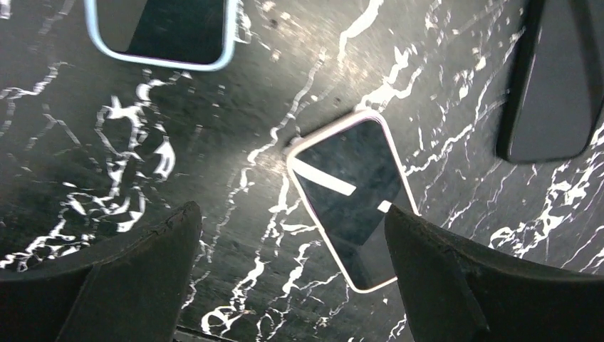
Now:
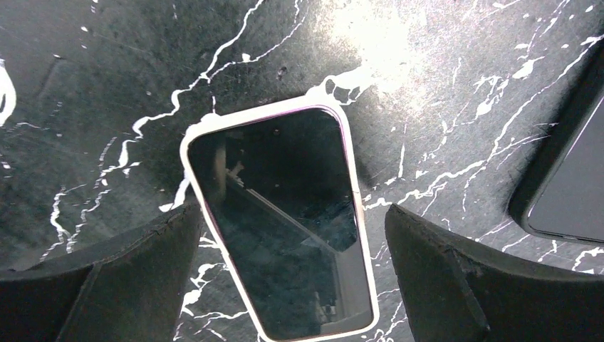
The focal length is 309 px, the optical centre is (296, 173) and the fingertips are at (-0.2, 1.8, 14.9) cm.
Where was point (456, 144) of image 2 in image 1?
[452, 119]
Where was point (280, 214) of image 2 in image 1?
[354, 192]
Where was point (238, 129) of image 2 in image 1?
[318, 144]
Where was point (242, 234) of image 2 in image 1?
[331, 212]
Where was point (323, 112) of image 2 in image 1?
[371, 120]
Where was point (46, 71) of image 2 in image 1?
[193, 137]
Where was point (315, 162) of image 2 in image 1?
[369, 152]
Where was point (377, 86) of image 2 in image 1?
[396, 96]
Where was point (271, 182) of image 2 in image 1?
[345, 171]
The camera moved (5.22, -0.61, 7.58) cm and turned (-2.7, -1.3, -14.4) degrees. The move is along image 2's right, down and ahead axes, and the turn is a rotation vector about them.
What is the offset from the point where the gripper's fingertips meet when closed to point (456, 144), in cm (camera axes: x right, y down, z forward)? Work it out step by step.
Match in image 1: (452, 119)
Lens distortion: small, but the shift is too small to rely on once the turn is undone
Depth by eye ≈ 15.1 cm
Right of the camera = (x - centre x) × depth / focal length = (456 - 296) × 15.1 / 309 = 7.8 cm
Down from the camera = (y - centre y) × depth / focal length = (144 - 173) × 15.1 / 309 = -1.4 cm
From the fingertips = (right, down, depth) - fingertips = (7.8, -1.4, 15.1) - (-0.2, 1.8, 14.9) = (8.0, -3.2, 0.2) cm
Between the fingers? no
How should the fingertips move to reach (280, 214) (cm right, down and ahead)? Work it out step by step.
Match in image 1: (354, 192)
Lens distortion: small
Corrected for the turn = (354, 192) rotated by (2.7, 1.3, 14.4) degrees = (356, 192)
Disparity in x = 356 - 280 = 76 px
Pixels from centre = 356 - 296 = 60 px
Depth = (focal length × move right - pixels from centre × move ahead) / disparity = (309 × 5.22 - 60 × 7.58) / 76 = (1612.98 - 454.8) / 76 = 1158.18 / 76 = 15.2 cm
Right of the camera = (x - centre x) × depth / focal length = (280 - 296) × 15.2 / 309 = -0.8 cm
Down from the camera = (y - centre y) × depth / focal length = (214 - 173) × 15.2 / 309 = 2.0 cm
From the fingertips = (right, down, depth) - fingertips = (-0.8, 2.0, 15.2) - (-0.2, 1.8, 14.9) = (-0.6, 0.2, 0.3) cm
Between the fingers? yes
